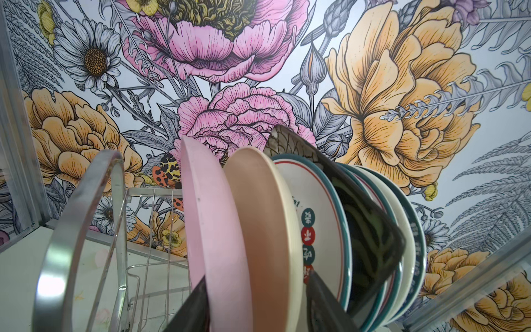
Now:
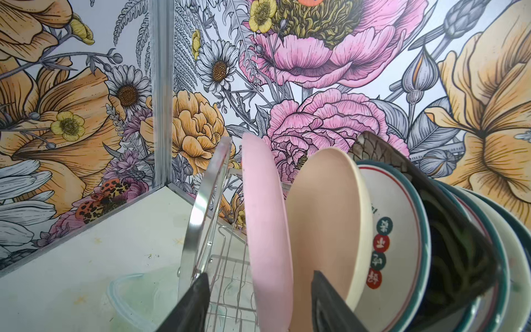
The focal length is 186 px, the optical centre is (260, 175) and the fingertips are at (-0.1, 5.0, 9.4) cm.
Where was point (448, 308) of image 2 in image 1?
[371, 289]
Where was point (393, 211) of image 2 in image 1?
[312, 201]
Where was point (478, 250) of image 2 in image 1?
[384, 228]
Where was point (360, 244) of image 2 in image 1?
[290, 241]
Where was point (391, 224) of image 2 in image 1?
[313, 214]
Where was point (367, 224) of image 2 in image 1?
[292, 220]
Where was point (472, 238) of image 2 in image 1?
[378, 217]
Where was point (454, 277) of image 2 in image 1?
[371, 256]
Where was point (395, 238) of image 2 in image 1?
[318, 228]
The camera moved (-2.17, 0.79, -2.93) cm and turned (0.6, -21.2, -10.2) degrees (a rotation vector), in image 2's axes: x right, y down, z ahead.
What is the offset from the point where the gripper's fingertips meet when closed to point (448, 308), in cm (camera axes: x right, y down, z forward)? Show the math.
Same point in image 1: (371, 289)
Lens distortion: small
Corrected for the turn = (371, 289) rotated by (-0.6, 21.2, 10.2) degrees = (463, 365)
Parallax in y = 365 - 308 = 57 px
Pixels from centre = 365 - 175 = 190 px
Depth = (focal length · move down - pixels from centre · move ahead) / parallax = (186 · 0.79 - 190 · (-2.93)) / 57 = (146.94 - (-556.7)) / 57 = 703.64 / 57 = 12.3 cm
Right of the camera ≈ 12.5 cm
Down from the camera ≈ 8.2 cm
Offset = (right, down, depth) - fingertips = (12.5, 8.2, 12.3) - (-0.1, 5.0, 9.4) = (12.6, 3.2, 2.9) cm
Between the fingers? no
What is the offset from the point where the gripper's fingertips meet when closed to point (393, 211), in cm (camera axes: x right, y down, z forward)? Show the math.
Same point in image 1: (312, 201)
Lens distortion: small, but non-square pixels can throw off triangulation
Estimated depth ≈ 18.2 cm
Right of the camera ≈ 13.0 cm
Down from the camera ≈ 3.3 cm
Offset = (right, down, depth) - fingertips = (13.0, 3.3, 18.2) - (-0.1, 5.0, 9.4) = (13.1, -1.7, 8.8) cm
Between the fingers? no
